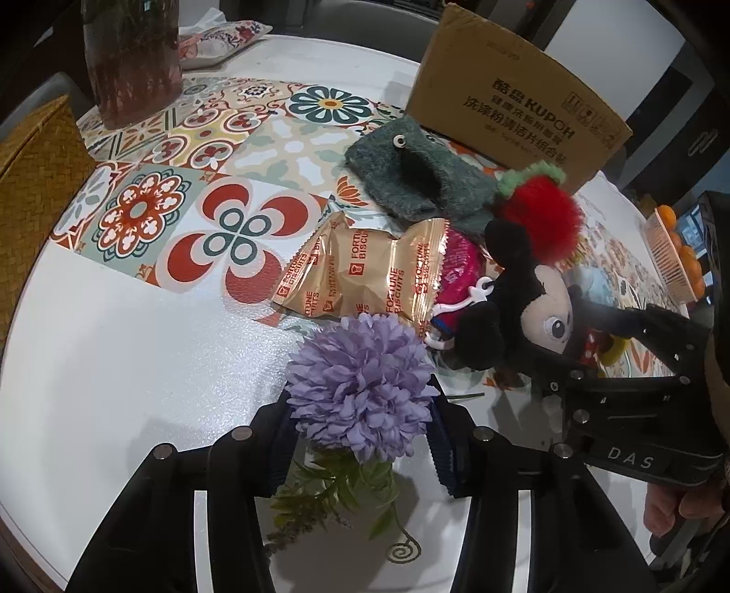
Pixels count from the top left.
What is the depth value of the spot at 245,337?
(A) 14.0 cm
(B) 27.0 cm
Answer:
A
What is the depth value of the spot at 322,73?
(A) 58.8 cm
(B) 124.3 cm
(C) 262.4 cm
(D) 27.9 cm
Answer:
D
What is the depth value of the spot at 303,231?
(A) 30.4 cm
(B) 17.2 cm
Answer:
B
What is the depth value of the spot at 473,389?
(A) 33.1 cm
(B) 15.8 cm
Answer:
B
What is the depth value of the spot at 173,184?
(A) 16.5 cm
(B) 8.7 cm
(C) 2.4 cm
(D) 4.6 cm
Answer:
A
